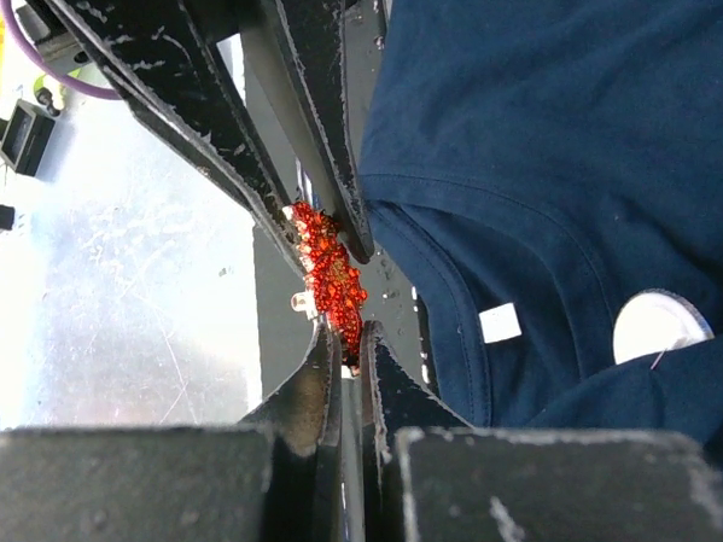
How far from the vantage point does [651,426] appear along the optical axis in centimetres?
16.1

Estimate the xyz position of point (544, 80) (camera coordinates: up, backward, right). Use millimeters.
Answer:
(88, -241, 85)

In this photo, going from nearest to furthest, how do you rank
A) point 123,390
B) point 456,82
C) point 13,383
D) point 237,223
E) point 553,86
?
point 553,86 < point 456,82 < point 237,223 < point 123,390 < point 13,383

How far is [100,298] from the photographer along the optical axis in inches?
17.67

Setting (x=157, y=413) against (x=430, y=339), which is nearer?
(x=430, y=339)

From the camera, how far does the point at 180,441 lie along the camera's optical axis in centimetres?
3.4

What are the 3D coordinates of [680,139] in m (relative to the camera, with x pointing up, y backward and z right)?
(0.051, -0.203, 0.125)

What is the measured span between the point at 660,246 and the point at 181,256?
312mm

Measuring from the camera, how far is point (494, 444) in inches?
1.33

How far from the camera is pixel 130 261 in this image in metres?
0.428

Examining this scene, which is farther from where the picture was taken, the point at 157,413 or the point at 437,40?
the point at 157,413

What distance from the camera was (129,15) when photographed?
0.299 feet

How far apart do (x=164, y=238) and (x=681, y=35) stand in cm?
35.0

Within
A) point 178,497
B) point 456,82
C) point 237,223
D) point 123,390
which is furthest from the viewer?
point 123,390

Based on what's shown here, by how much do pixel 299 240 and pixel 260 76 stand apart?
41 mm

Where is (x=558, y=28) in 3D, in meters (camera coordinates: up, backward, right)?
(0.111, -0.237, 0.090)

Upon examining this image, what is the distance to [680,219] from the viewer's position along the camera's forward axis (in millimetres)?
197

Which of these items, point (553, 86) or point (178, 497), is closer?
point (178, 497)

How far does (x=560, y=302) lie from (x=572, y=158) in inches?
2.46

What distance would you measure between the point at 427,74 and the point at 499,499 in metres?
0.272

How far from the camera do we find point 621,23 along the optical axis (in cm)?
22.3

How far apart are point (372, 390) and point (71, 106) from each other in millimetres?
577

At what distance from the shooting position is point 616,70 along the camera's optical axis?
0.222 metres
